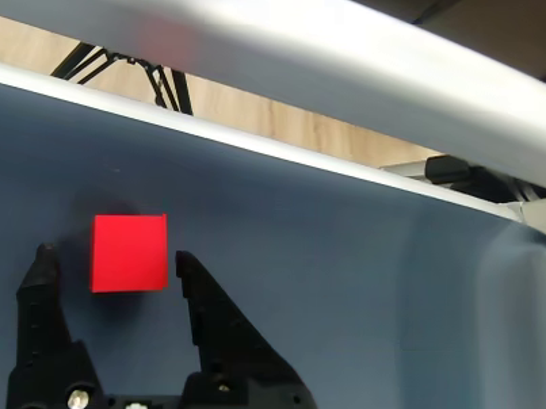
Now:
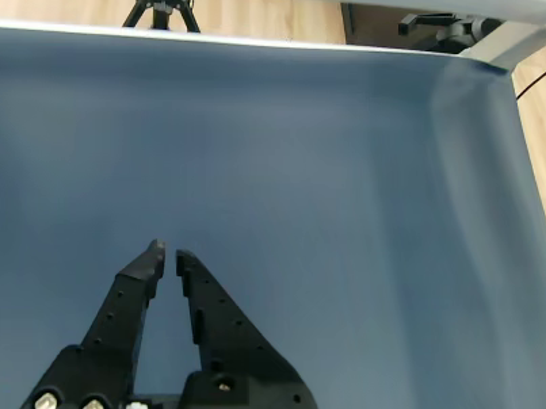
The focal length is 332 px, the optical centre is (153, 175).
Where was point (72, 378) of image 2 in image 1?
on the gripper
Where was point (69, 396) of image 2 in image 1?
on the gripper
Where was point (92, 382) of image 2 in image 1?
on the gripper
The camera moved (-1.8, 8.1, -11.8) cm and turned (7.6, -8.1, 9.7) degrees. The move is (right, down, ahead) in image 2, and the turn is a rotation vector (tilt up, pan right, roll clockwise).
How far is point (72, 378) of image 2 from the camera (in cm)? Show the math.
Same point in image 1: it moves with the camera, so can't triangulate
Depth by eye ~ 8.4 cm
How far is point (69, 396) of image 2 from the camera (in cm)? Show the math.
Same point in image 1: it moves with the camera, so can't triangulate
Depth by eye ~ 8.0 cm
